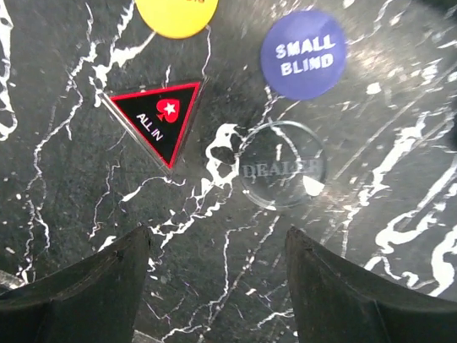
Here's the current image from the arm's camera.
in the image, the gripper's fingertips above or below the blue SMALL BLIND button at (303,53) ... below
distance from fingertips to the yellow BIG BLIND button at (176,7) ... 13.0 cm
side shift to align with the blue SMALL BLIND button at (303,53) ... right: 4.9 cm
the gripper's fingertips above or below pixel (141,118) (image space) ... below
